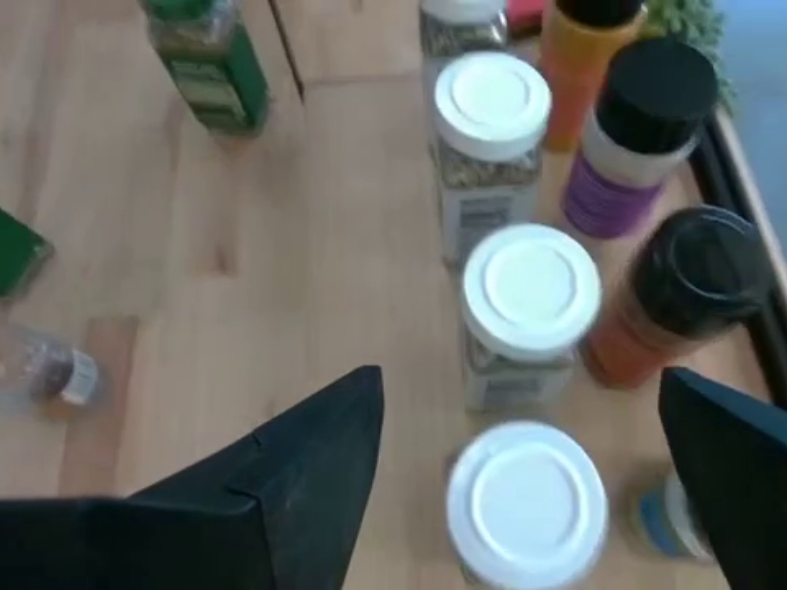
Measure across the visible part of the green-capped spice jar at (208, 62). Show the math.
Physical size ≈ 5.1 cm
Opposite edges: (172, 76), (251, 47)
Size in pixels = √((251 - 172)² + (76 - 47)²) = 84 px
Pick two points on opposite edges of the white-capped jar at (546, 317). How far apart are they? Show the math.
Physical size ≈ 4.1 cm
Opposite edges: (464, 317), (594, 317)
Size in pixels = 594 - 464 = 130 px
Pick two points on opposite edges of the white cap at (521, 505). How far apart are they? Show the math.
Physical size ≈ 4.4 cm
Opposite edges: (446, 505), (607, 505)
Size in pixels = 607 - 446 = 161 px
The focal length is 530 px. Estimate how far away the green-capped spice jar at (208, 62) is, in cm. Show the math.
Depth = focal length × physical size / size in pixels = 530 × 5.1 / 84 = 32.2 cm
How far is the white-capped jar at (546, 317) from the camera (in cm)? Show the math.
Depth = focal length × physical size / size in pixels = 530 × 4.1 / 130 = 16.7 cm
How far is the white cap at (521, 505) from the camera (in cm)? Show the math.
Depth = focal length × physical size / size in pixels = 530 × 4.4 / 161 = 14.5 cm
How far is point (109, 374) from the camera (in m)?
0.305
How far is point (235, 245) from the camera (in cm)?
34.1
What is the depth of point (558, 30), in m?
0.257
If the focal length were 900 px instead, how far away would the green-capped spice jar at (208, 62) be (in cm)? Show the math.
Depth = focal length × physical size / size in pixels = 900 × 5.1 / 84 = 54.6 cm
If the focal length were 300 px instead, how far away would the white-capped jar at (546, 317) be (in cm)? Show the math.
Depth = focal length × physical size / size in pixels = 300 × 4.1 / 130 = 9.5 cm
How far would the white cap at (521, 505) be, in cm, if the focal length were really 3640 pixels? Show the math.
Depth = focal length × physical size / size in pixels = 3640 × 4.4 / 161 = 99.5 cm
